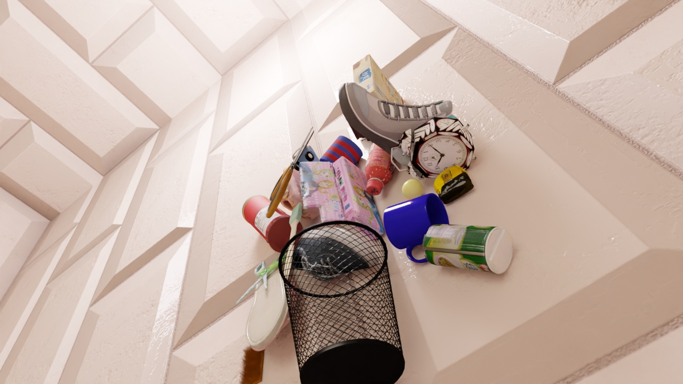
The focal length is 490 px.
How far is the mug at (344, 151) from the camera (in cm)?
118.8
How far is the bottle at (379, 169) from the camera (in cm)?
104.6
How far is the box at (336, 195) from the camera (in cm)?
99.8
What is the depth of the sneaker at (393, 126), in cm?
94.1
